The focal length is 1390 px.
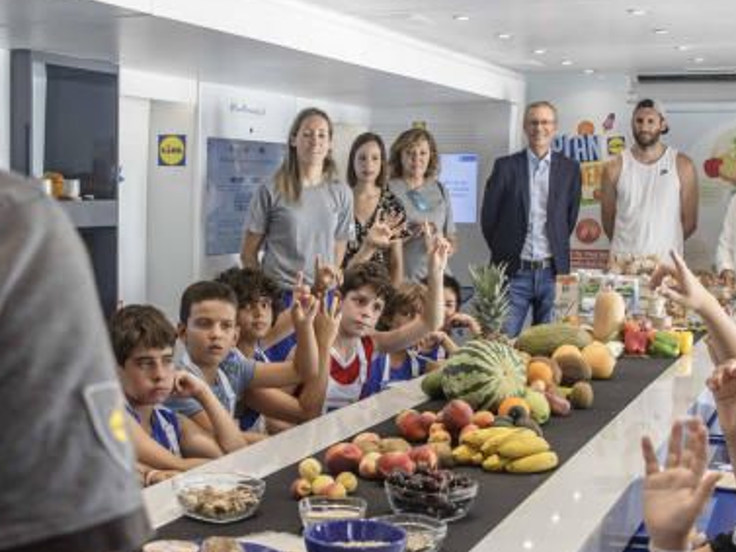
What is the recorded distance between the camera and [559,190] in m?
9.27

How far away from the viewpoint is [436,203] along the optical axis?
26.1ft

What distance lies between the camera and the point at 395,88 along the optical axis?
11.9 m

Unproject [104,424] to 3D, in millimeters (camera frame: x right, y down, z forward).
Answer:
(-173, 97, 899)

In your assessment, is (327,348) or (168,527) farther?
(327,348)

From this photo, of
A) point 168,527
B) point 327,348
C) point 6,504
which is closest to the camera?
point 6,504

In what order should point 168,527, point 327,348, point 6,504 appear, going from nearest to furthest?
point 6,504, point 168,527, point 327,348

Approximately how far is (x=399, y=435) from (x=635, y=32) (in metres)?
7.12

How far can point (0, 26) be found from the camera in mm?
7125

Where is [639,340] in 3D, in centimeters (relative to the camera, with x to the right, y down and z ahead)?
(114, 27, 592)

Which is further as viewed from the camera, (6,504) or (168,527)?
(168,527)

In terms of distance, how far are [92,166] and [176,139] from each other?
1.76 m

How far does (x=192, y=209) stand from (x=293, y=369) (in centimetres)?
552

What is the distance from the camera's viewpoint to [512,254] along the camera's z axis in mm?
9219

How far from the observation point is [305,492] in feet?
9.30

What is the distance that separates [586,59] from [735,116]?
5.52 ft

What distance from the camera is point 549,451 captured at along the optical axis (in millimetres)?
3381

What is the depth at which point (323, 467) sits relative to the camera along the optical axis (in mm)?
3121

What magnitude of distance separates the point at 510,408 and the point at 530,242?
5513 mm

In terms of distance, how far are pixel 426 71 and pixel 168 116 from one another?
6.90 feet

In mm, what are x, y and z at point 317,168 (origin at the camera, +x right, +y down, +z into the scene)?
(-249, -512, 6717)

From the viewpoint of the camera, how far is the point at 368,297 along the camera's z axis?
208 inches
